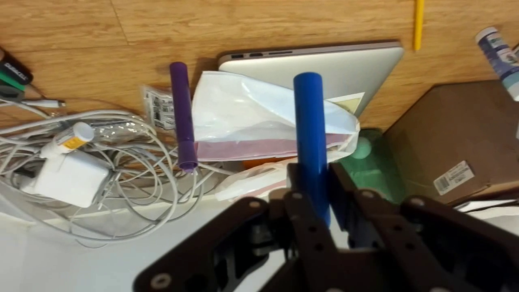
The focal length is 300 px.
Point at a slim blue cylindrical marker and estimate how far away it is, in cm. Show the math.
Pixel: (311, 129)
Endpoints: (297, 151), (326, 149)
Span in the image = √((326 − 297)² + (151 − 149)²) = 29 px
Physical span ≈ 1.6 cm
Distance = focal length × physical span / span in the image = 300 × 1.6 / 29 = 16.6 cm
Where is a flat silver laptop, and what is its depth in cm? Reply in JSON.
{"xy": [344, 73], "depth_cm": 35.5}
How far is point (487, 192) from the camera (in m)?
0.431
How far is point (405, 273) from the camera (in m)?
0.076
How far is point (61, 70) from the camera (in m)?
0.288
